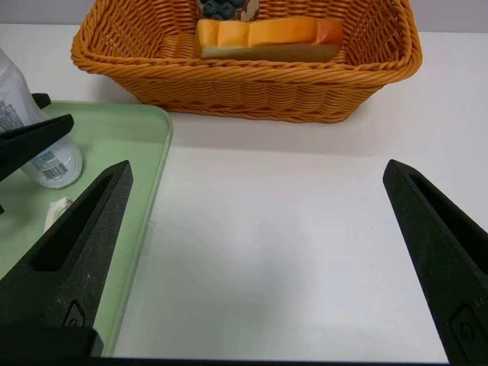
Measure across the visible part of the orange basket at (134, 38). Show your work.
Physical size ≈ 28.4 cm
Edges: (73, 61), (421, 61)
Apparent size = 421 - 73 = 348 px
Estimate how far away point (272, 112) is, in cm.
33.0
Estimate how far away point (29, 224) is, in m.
0.292
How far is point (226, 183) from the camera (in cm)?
30.7
